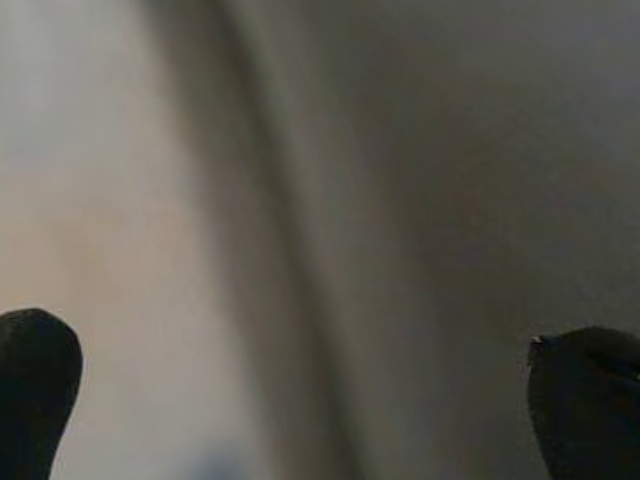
pixel (78, 163) or pixel (566, 360) nearer to camera

pixel (566, 360)

In this picture, how far from the camera is pixel (233, 475)? I need it in cm. No need to be exact. Leave out the unit.

18

Pixel (101, 221) vs pixel (320, 283): is the first one nearer the camera? Return a boolean.

true

How far away does pixel (46, 209) sit from the point where this was shot? I need it in cm. No need to be exact. Leave out the unit.

17

